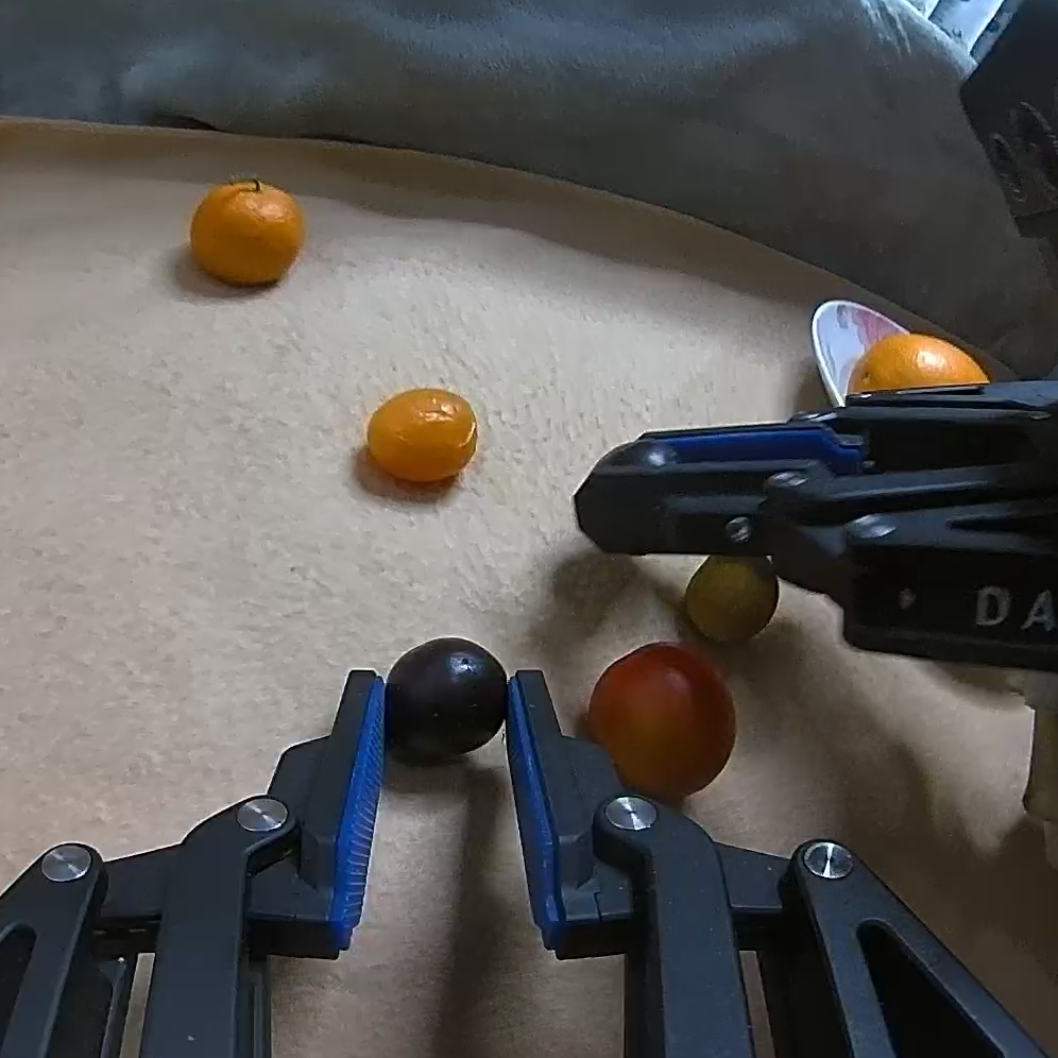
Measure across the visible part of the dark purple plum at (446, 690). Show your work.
Physical span ~ 2.4 cm
Endpoints: (446, 637), (446, 763)
Span in the image = 763 - 637 = 126 px
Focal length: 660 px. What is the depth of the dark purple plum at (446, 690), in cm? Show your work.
Distance from the camera = focal length * physical span / span in the image = 660 * 2.4 / 126 = 12.6 cm
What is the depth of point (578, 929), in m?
0.066
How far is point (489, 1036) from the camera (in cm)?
9.2
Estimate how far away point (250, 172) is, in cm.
22.7
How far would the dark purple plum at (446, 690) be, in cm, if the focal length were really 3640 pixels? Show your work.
Distance from the camera = focal length * physical span / span in the image = 3640 * 2.4 / 126 = 69.3 cm
